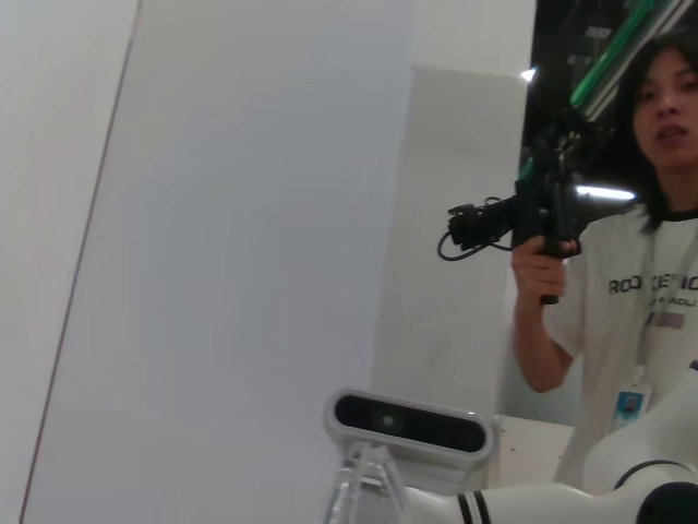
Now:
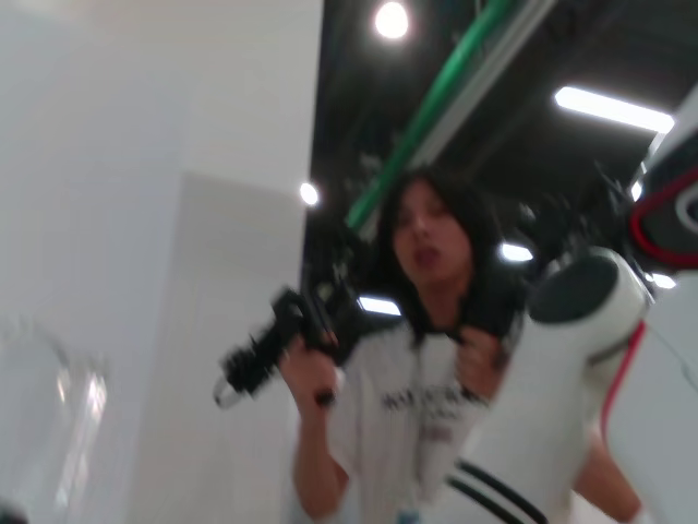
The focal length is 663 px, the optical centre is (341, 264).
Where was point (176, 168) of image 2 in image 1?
[407, 64]
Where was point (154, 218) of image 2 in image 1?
[389, 115]
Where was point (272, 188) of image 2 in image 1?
[492, 73]
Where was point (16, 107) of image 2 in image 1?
[268, 19]
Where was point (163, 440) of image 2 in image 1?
[392, 320]
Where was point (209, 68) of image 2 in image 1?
out of view
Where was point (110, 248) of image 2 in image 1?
[352, 145]
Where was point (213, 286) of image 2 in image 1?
[434, 178]
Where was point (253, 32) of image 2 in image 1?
out of view
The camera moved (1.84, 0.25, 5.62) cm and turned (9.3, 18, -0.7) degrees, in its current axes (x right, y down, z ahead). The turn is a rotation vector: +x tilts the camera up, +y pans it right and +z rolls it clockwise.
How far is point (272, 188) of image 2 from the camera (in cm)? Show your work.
Same point in image 1: (492, 73)
Lens distortion: small
With the camera's turn undone = (492, 73) rotated by (-9.3, -18, 0.7) degrees = (281, 189)
Disparity in x = 281 - 272 = 9 px, too small to triangulate
Depth by eye: about 203.4 cm
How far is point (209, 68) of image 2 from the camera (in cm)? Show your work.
Same point in image 1: out of view, so can't triangulate
Depth by eye: about 213.2 cm
